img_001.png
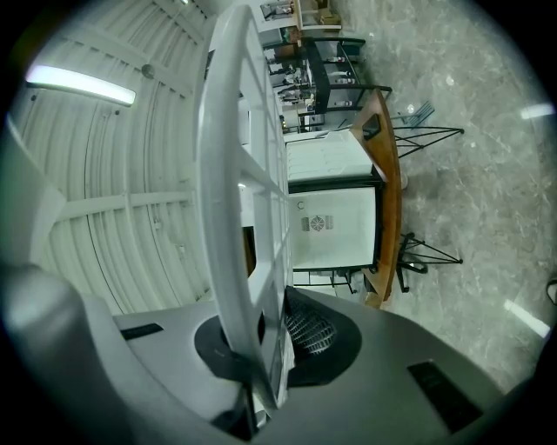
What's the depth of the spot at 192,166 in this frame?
162.7 cm.

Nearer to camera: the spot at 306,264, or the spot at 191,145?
The spot at 306,264.

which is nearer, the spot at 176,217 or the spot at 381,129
The spot at 381,129.

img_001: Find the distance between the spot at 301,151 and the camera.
64.4 cm.

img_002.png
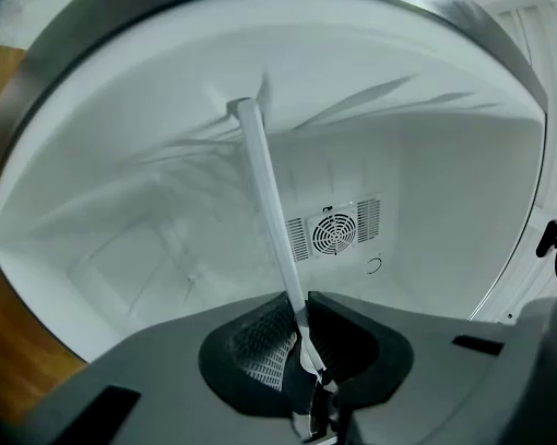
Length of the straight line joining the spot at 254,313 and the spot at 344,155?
22.2 cm.

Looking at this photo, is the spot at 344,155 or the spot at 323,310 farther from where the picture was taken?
The spot at 344,155.

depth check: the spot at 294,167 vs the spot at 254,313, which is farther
The spot at 294,167.

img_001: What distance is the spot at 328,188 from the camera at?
52.0 cm.

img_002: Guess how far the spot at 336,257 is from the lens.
29.3 cm.

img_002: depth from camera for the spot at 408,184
22.6 cm.

